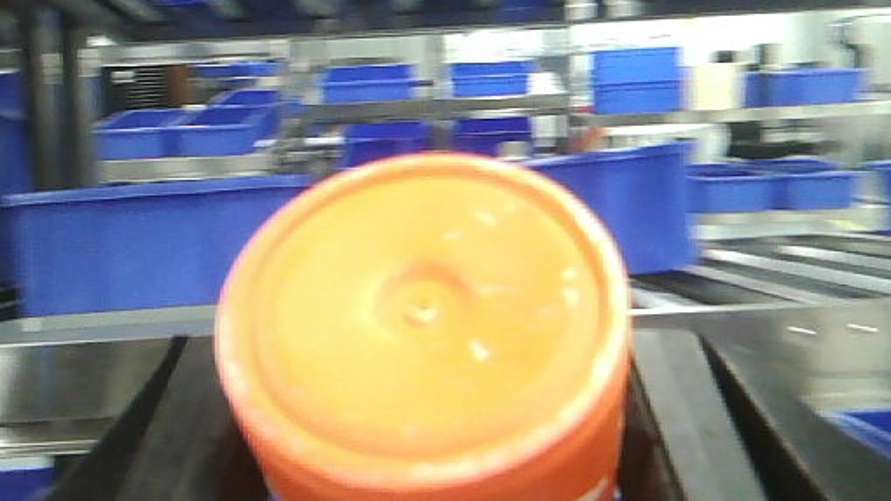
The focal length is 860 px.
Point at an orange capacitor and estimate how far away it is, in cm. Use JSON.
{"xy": [425, 356], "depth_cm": 9.0}
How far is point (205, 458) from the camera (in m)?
0.094
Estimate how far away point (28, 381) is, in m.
0.793
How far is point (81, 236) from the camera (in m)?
0.995
